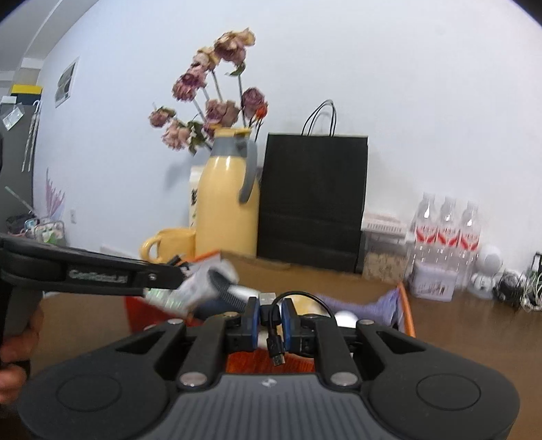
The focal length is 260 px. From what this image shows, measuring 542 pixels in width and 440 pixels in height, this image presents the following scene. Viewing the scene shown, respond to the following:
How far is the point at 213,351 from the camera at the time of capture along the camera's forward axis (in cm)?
6.6

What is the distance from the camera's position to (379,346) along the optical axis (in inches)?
2.61

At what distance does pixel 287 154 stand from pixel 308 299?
39.0cm

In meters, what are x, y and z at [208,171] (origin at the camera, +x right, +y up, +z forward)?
(-0.131, 0.103, 0.521)

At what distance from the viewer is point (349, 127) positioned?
63.1cm

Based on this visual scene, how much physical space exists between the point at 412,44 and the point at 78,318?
3.214 feet

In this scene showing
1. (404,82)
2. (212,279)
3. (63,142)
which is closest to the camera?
(212,279)

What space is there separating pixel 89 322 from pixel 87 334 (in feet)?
0.11

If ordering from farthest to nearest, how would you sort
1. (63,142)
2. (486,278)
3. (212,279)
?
(63,142), (486,278), (212,279)

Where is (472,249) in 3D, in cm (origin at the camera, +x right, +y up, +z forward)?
(48.9, -5.9, 47.8)

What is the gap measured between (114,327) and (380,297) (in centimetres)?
40.0

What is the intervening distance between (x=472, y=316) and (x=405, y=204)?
0.33m

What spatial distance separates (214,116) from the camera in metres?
0.54

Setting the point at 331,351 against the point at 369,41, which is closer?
the point at 331,351

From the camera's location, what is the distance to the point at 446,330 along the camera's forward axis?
0.33 metres

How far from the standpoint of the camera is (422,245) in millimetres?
536

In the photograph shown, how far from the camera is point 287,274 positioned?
423mm

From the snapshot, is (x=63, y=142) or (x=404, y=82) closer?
(x=404, y=82)

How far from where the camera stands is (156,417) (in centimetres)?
3.6

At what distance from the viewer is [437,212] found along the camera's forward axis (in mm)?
547

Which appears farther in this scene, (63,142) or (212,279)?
(63,142)

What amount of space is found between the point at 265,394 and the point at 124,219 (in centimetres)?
118.6

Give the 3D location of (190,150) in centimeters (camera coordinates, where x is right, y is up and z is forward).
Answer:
(-20.7, 18.2, 62.9)
